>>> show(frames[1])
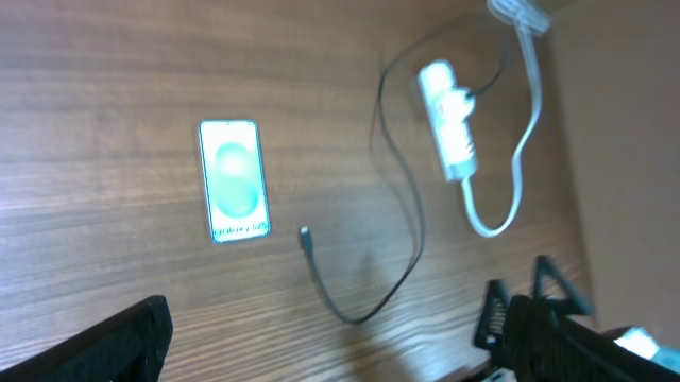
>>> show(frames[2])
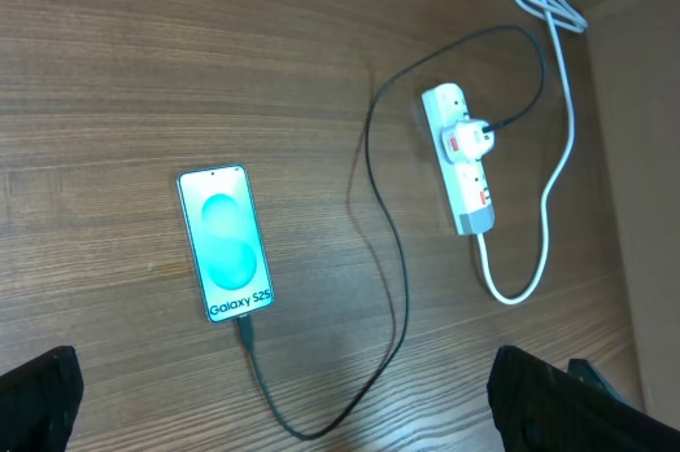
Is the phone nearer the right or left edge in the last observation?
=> left
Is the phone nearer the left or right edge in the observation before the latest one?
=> left
